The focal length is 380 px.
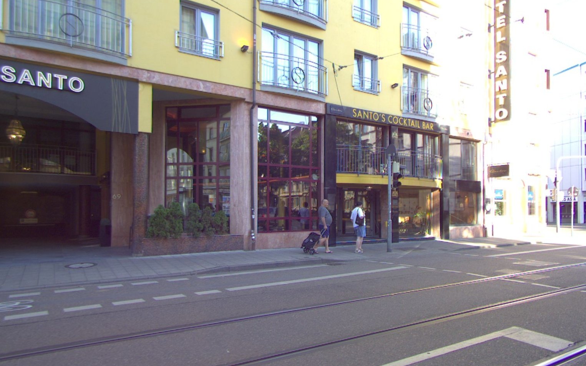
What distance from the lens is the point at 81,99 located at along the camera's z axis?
10218 millimetres

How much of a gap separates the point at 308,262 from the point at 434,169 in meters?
10.5

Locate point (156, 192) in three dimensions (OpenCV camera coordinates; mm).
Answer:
(-4782, 336, 13167)

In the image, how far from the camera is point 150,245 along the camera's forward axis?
1104 centimetres

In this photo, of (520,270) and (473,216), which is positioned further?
(473,216)

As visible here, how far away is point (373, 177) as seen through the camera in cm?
1536

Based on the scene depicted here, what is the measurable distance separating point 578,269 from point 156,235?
36.3 feet

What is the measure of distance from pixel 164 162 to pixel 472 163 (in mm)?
15726

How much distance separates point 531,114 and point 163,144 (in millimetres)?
22236

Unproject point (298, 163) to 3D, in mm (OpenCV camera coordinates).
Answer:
(192, -701, 14160)

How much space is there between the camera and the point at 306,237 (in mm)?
12084

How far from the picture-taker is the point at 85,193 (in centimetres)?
1651

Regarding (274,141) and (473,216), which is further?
(473,216)

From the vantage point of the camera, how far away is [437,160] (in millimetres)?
18411

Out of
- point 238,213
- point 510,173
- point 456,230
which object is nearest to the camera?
point 238,213

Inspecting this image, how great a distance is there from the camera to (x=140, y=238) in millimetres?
10901

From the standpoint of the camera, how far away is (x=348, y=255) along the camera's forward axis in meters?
11.9

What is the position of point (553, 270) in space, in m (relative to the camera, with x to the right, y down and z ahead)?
(6.15, 2.00, 8.98)

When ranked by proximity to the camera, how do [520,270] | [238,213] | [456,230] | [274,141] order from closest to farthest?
[520,270] < [238,213] < [274,141] < [456,230]

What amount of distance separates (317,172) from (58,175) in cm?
1057

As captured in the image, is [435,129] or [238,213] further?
[435,129]

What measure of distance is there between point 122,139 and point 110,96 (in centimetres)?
385

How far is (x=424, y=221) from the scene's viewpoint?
733 inches
